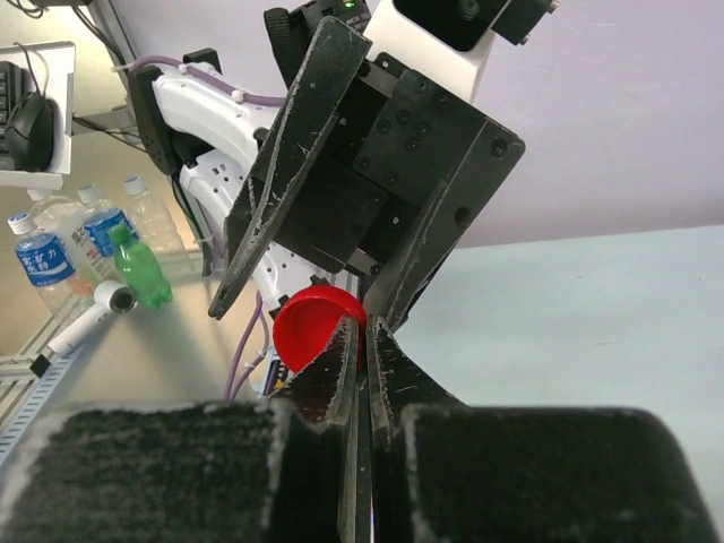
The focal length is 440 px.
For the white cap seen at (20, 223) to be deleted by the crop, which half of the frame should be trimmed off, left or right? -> left
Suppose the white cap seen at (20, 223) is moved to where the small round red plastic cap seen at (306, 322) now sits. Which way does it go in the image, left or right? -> right
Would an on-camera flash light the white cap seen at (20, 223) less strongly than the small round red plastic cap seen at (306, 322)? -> yes
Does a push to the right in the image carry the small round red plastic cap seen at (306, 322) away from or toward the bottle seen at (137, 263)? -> away from
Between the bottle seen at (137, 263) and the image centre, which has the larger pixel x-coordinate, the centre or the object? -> the centre
